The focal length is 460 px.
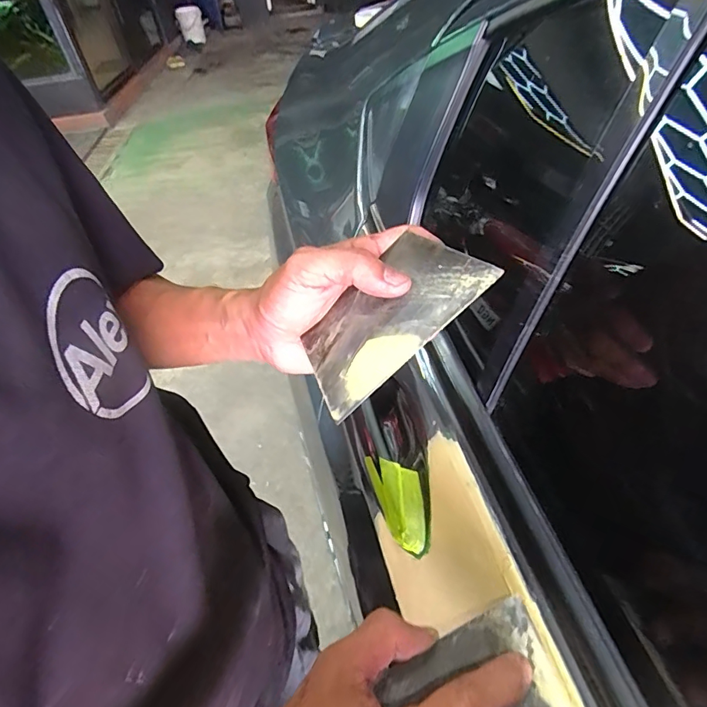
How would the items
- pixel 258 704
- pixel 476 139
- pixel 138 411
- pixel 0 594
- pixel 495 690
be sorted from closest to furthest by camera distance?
pixel 0 594 → pixel 495 690 → pixel 138 411 → pixel 258 704 → pixel 476 139

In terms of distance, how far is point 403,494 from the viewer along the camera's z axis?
390 millimetres

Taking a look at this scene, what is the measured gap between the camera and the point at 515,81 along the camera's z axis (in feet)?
3.898

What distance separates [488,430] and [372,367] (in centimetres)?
12.8

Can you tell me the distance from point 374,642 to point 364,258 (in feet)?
0.705

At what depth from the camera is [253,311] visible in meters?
0.312

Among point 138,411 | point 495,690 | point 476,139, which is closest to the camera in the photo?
point 495,690

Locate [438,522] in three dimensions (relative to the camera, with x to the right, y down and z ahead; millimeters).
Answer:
(68, 135, 370)

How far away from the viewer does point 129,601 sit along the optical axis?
0.254 meters

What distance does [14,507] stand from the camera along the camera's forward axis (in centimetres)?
19.7

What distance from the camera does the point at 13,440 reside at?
181mm

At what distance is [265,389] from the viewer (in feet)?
5.572

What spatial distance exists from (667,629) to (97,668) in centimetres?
32.4

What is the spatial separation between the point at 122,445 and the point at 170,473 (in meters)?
0.040

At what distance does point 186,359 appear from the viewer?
14.89 inches

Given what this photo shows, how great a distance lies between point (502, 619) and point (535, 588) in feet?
0.097

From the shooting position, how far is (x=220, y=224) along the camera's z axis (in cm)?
258.0

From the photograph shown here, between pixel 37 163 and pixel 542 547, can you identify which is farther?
pixel 542 547

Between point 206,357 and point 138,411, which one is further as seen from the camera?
point 206,357

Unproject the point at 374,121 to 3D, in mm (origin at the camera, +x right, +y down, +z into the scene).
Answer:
(25, -266, 531)

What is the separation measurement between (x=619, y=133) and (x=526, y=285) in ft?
1.096

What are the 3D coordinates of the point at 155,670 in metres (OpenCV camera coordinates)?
(-0.113, 0.181, 0.264)

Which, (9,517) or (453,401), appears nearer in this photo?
(9,517)
